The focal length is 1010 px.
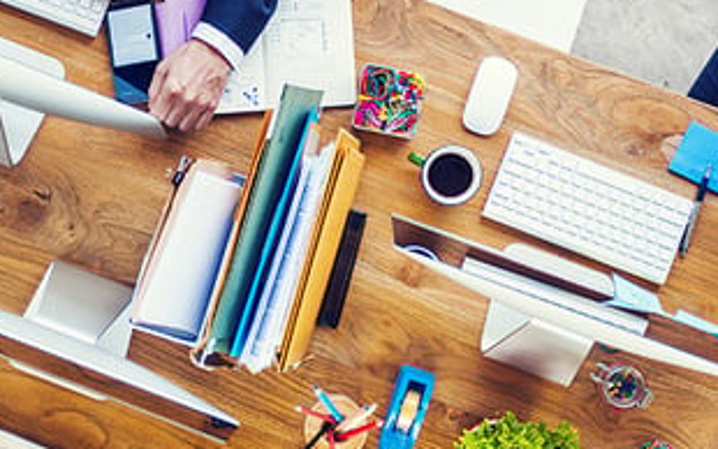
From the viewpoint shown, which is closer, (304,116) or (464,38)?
(304,116)

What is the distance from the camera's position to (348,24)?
1.72 m

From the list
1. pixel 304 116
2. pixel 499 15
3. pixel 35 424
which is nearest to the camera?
pixel 304 116

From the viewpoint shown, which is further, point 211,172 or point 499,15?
point 499,15

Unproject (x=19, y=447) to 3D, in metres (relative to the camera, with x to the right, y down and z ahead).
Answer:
(-0.55, 0.36, 1.58)

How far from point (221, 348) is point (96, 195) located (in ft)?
1.43

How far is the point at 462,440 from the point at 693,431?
0.45 metres

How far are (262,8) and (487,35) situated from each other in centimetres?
39

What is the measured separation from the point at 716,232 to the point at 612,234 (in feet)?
0.61

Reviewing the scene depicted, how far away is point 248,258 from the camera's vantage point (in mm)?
1306

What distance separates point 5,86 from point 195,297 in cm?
38

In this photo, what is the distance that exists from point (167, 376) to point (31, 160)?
424 millimetres

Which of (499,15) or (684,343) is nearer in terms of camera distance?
(684,343)

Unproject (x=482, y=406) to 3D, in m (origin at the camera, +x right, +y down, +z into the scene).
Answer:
(0.20, 0.30, 1.71)

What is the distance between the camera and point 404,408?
65.4 inches

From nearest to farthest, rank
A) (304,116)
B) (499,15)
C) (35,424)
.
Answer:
(304,116)
(35,424)
(499,15)

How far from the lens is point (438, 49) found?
5.73ft

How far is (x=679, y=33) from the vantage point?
9.15 ft

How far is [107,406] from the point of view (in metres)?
1.61

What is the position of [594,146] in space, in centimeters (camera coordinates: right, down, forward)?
(39, -13, 178)

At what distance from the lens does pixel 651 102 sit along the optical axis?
1798 mm

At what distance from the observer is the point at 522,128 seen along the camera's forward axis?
1.76m

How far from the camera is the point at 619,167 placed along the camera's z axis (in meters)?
1.77
